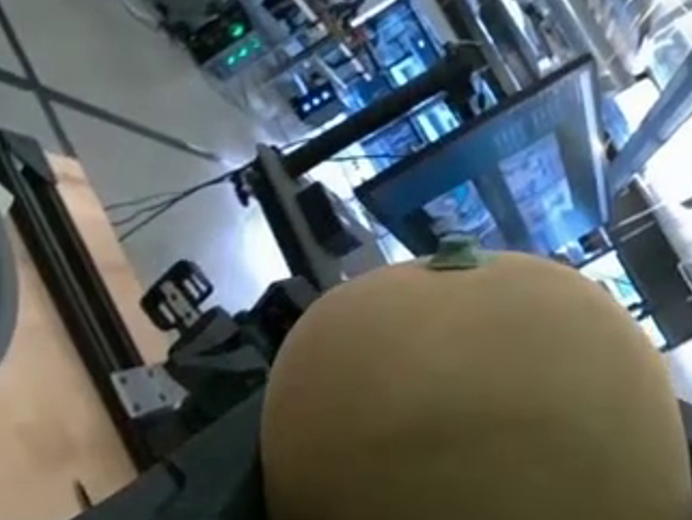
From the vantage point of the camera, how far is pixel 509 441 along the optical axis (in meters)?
0.069

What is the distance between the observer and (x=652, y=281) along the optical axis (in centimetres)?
509.4

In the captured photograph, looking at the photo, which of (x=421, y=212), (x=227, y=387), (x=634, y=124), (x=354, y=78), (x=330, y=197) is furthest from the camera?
(x=354, y=78)

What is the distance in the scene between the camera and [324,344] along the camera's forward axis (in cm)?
8.0

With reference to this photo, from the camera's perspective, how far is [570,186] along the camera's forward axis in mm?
1368

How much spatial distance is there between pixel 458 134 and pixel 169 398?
0.581 meters

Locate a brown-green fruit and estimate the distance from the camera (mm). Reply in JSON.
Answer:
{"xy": [475, 432], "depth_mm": 69}

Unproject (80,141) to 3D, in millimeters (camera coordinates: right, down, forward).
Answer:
(-1096, -491, 2994)

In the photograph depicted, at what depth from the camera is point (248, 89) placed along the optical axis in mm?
5763

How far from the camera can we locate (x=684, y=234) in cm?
493.0

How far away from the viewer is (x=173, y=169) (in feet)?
12.413

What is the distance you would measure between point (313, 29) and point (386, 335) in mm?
5763

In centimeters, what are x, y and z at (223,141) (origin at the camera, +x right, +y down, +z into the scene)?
(-81.8, -79.7, 480.6)

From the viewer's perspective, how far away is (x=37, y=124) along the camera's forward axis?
2788 mm

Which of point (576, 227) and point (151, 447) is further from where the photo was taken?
point (576, 227)

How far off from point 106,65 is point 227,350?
348.5 cm

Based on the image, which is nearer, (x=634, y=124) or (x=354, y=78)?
(x=634, y=124)

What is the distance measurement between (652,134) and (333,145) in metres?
3.990
